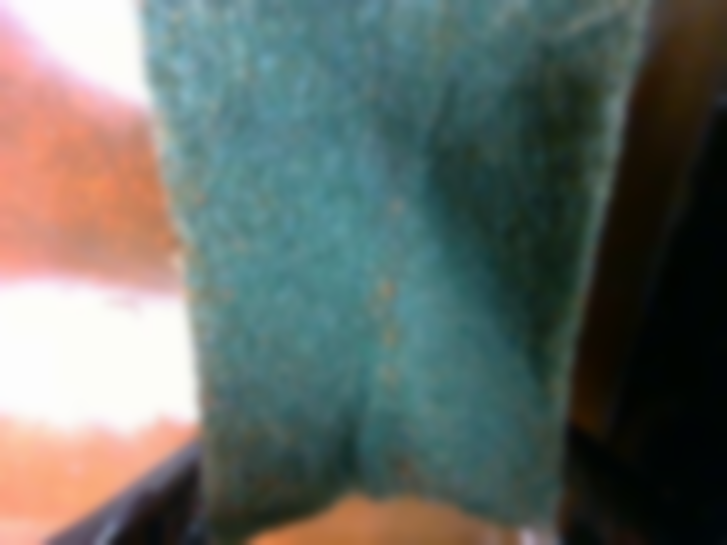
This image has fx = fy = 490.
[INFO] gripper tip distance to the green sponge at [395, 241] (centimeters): 4.3
